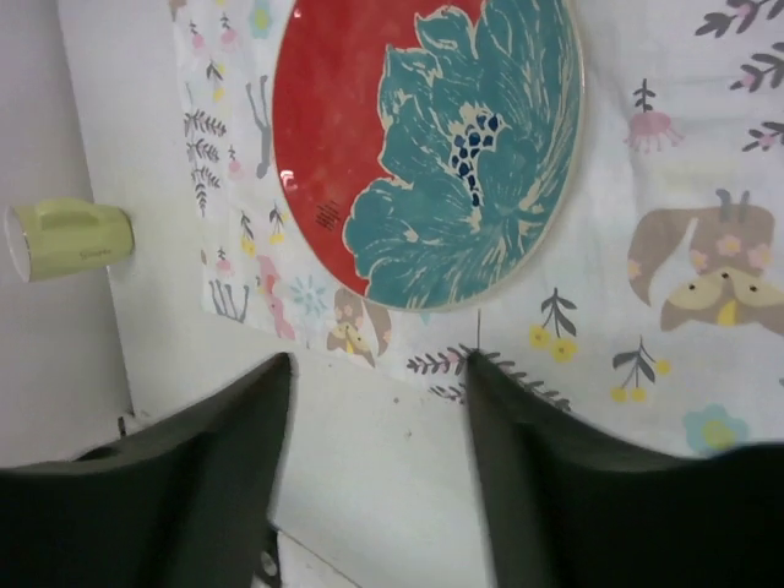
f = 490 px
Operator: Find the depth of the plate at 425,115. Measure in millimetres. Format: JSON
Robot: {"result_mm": 269}
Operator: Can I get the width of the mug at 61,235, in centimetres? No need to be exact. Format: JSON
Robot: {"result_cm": 8}
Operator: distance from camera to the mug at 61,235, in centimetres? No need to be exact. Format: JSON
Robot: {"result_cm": 51}
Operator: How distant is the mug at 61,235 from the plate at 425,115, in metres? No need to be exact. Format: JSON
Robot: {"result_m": 0.45}
